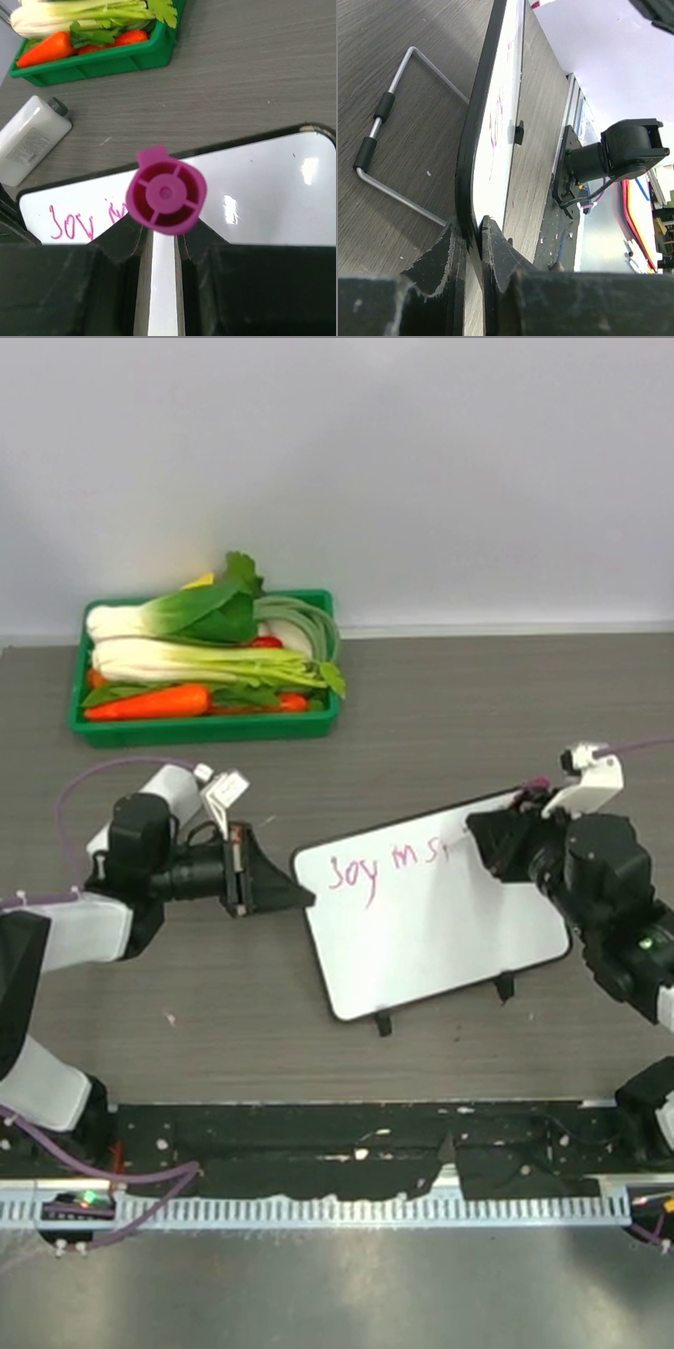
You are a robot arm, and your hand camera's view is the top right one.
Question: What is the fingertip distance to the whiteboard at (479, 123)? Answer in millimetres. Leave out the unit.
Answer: 58

